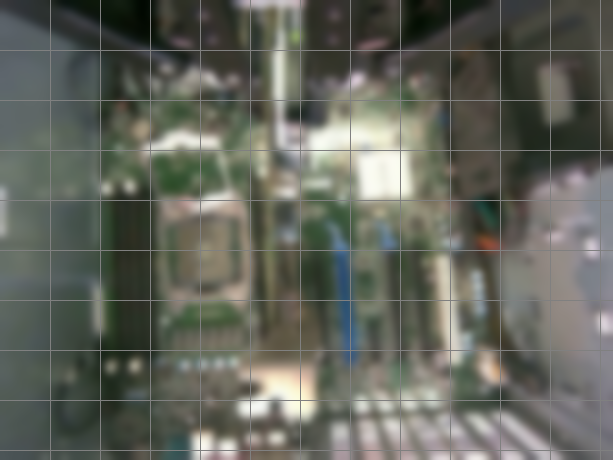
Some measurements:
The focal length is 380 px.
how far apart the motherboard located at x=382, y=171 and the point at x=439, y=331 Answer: 14.1 centimetres.
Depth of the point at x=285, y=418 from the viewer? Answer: 30.6 centimetres.
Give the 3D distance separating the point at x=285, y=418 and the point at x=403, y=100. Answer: 28.7 centimetres.
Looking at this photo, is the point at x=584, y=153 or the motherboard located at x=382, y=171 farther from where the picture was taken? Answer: The motherboard located at x=382, y=171.
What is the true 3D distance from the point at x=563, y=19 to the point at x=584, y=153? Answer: 7.1 centimetres.
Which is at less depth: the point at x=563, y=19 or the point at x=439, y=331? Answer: The point at x=563, y=19.
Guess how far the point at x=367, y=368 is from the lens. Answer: 30.8 centimetres.
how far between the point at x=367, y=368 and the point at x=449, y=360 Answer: 6.5 centimetres.
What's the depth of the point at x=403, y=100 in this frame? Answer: 33.0 centimetres.
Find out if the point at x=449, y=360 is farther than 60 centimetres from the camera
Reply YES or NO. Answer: NO.
